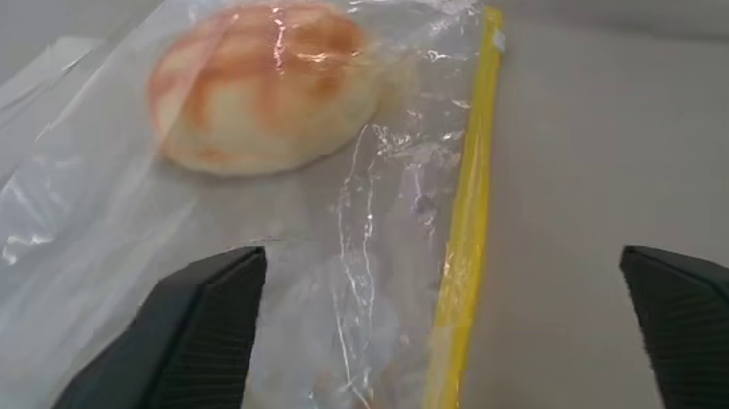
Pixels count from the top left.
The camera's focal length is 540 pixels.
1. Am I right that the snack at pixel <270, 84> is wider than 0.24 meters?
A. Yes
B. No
B
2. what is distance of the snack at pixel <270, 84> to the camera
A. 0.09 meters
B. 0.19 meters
B
